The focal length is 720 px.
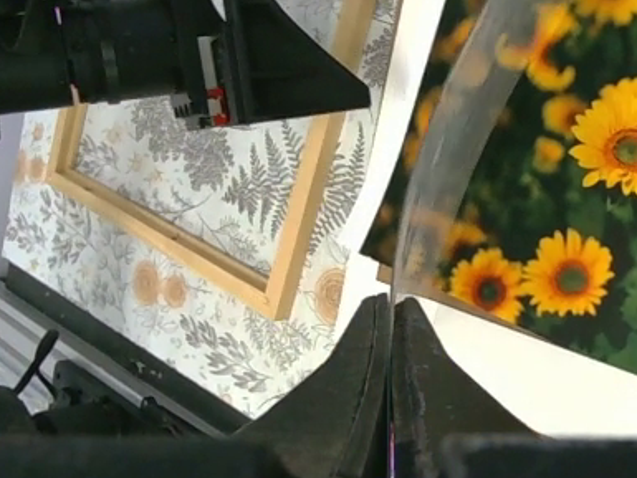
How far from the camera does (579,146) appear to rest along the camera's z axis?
370 millimetres

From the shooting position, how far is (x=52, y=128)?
0.745 meters

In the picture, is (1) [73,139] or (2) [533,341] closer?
(2) [533,341]

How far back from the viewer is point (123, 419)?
630mm

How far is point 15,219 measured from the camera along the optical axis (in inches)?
31.07

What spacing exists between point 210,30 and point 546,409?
0.895ft

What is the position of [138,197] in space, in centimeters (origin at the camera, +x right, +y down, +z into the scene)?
(-15.5, -3.6, 64.2)

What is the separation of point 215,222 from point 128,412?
0.628ft

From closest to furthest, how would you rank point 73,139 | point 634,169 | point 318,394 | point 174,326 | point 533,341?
1. point 318,394
2. point 634,169
3. point 533,341
4. point 174,326
5. point 73,139

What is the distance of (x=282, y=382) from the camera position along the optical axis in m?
0.523

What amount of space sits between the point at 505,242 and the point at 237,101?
16.7cm

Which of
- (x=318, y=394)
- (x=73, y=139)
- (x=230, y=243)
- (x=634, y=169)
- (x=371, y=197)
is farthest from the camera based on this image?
(x=73, y=139)

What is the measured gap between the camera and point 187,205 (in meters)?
0.597

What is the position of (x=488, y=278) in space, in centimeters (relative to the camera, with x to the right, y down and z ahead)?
(9.9, 2.3, 40.7)

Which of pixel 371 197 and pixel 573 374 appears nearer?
pixel 573 374

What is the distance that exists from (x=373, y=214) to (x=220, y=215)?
0.499ft

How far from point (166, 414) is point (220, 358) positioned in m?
0.083

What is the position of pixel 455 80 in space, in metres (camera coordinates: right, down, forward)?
(0.083, -0.096, 0.422)

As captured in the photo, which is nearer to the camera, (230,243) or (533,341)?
(533,341)

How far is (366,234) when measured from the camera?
18.47 inches

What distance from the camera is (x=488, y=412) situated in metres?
0.084

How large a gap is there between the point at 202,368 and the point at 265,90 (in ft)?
0.907

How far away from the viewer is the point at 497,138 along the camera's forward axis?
0.404 m
